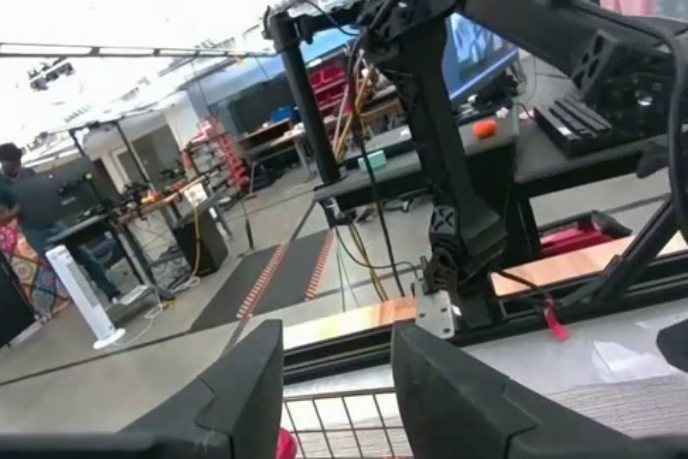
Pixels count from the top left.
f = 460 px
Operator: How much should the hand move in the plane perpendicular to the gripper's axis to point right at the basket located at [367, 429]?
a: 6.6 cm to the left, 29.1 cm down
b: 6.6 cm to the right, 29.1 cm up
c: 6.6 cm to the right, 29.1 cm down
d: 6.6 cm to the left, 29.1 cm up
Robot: c
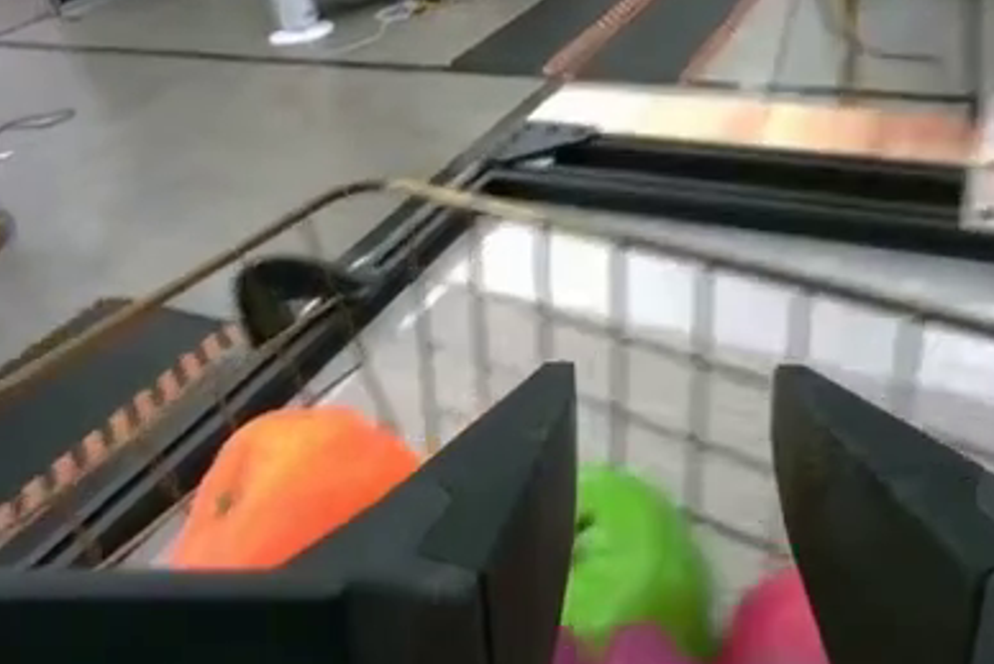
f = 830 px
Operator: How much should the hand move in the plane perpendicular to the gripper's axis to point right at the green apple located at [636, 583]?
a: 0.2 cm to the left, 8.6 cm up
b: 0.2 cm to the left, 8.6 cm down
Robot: b
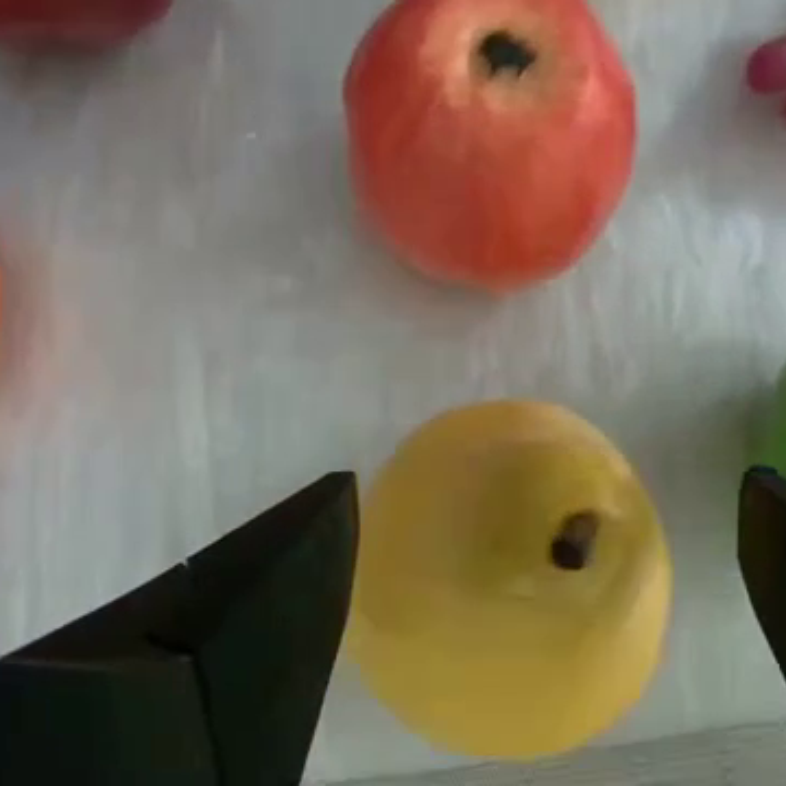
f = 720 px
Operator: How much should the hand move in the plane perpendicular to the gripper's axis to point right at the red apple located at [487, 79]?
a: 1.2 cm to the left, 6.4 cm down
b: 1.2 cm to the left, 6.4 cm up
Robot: b
